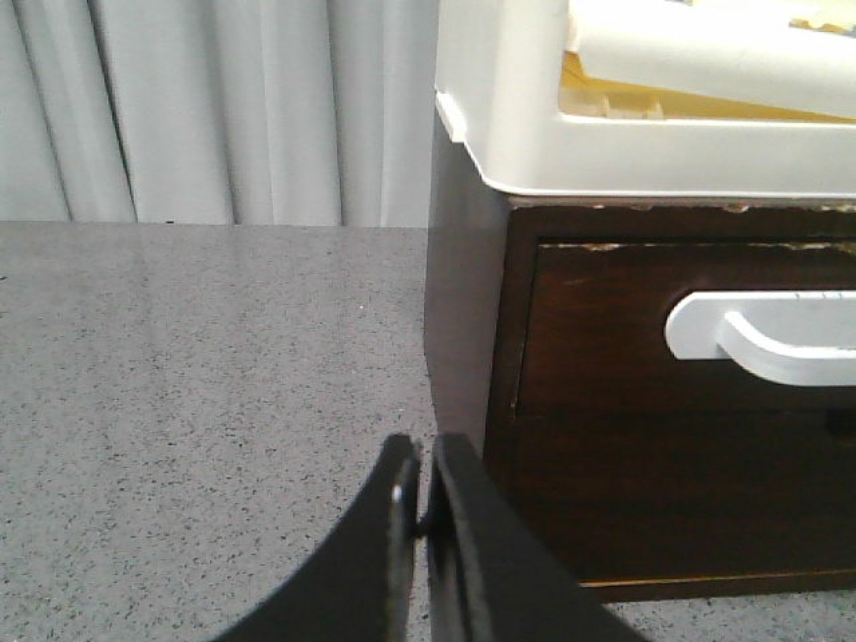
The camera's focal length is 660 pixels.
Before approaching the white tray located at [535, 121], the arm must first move 3.9 cm to the right and 4.8 cm up.
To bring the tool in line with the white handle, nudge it right.
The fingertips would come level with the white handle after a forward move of 12.2 cm.
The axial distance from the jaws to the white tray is 13.7 cm.
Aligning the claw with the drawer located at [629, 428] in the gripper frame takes 8.8 cm to the right and 8.2 cm down.
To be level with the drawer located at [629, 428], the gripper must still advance 14.7 cm.
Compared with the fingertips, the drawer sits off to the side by 8.8 cm to the right.
